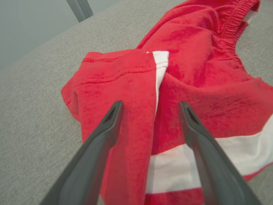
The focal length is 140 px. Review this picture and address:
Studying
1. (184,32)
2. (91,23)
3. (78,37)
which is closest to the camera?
(184,32)

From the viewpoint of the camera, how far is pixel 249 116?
9.7 centimetres

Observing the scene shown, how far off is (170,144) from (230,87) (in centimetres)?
6.3

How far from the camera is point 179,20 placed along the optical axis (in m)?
0.146

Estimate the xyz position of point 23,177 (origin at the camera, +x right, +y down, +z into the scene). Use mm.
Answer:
(-118, 79, 150)

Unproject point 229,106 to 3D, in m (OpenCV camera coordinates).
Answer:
(0.068, 0.003, 0.097)

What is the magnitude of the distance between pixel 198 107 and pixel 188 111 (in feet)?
0.056

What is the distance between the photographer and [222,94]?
0.306 feet

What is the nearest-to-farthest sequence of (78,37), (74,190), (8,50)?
(74,190) < (78,37) < (8,50)

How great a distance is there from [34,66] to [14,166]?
0.168 meters

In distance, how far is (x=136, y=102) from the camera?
9.9cm

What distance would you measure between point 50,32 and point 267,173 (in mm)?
703

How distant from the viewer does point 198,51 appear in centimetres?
12.3

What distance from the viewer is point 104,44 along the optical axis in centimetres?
23.3

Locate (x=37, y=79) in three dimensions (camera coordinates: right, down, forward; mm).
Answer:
(-155, -37, 225)

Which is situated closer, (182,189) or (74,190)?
(74,190)

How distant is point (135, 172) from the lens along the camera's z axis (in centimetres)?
9.5

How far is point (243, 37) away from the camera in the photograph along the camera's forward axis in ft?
0.613

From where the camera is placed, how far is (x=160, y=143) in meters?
0.115

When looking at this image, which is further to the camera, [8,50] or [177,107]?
[8,50]

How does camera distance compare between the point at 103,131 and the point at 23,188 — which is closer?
the point at 103,131

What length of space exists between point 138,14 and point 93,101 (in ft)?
0.758

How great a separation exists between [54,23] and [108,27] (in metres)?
0.400
